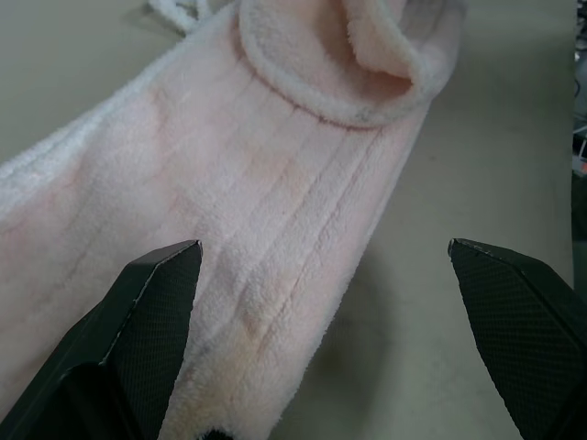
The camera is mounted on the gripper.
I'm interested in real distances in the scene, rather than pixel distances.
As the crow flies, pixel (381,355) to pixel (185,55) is 14.3 cm.
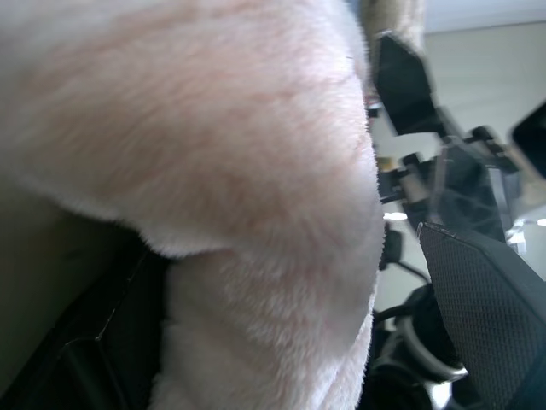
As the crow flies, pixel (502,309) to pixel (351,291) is 3.0 cm.
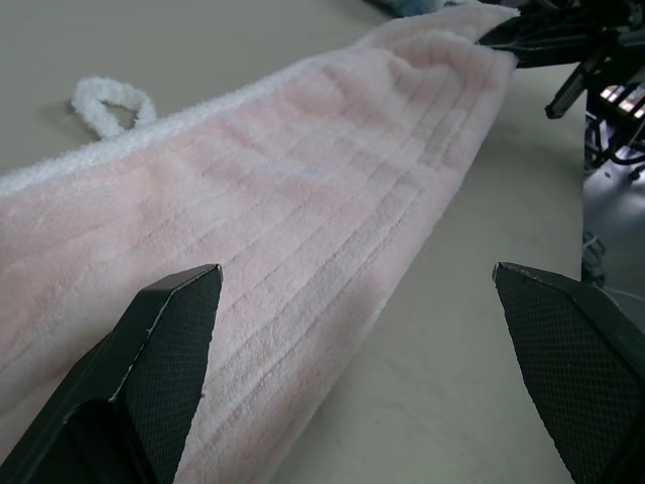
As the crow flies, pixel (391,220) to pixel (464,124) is 8.9 cm.
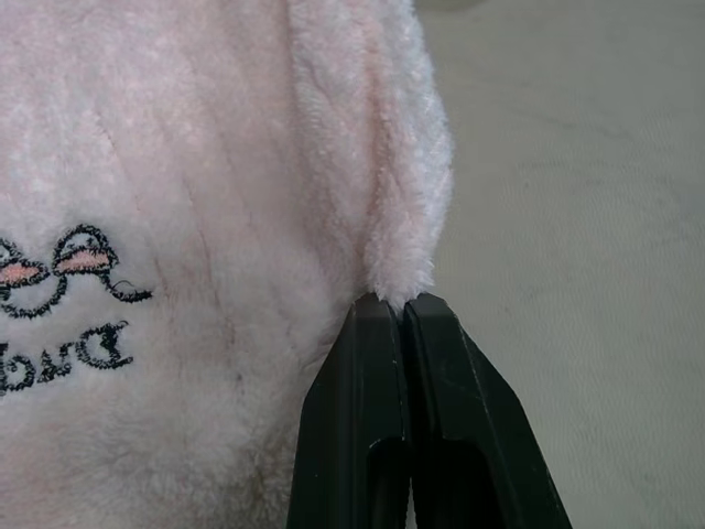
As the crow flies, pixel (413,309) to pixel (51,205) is 8.6 cm.
